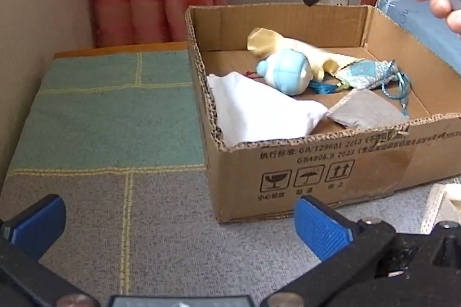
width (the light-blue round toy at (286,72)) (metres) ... 0.049
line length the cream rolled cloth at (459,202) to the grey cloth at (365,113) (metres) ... 0.121
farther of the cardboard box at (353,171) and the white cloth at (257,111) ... white cloth
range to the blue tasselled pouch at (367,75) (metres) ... 0.349
